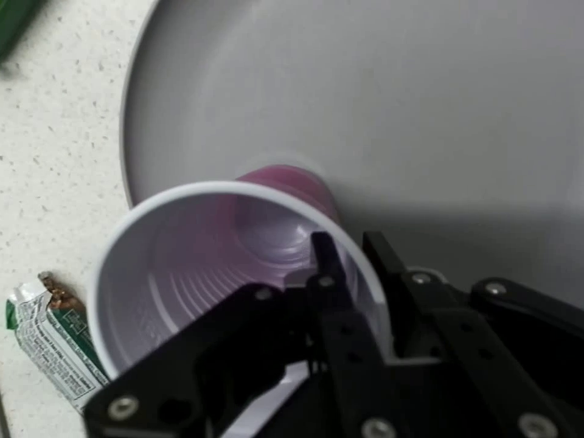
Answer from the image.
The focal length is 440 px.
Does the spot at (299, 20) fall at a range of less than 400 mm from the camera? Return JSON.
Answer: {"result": true}
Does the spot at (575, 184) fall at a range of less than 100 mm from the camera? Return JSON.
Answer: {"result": false}
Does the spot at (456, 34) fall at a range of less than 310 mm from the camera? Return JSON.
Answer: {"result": true}
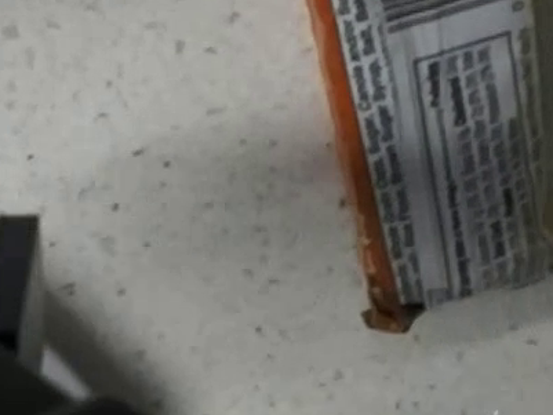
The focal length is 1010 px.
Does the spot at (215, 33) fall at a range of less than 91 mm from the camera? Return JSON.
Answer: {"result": false}
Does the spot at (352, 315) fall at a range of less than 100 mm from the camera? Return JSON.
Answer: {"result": false}
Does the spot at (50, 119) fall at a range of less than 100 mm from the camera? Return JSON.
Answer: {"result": false}
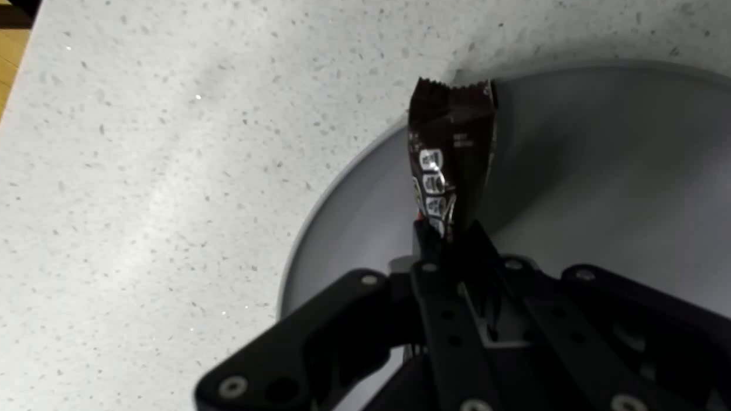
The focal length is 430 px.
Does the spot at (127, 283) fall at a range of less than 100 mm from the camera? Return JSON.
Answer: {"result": false}
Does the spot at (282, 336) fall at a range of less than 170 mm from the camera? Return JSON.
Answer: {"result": true}
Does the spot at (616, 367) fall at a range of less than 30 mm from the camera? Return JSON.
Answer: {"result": false}
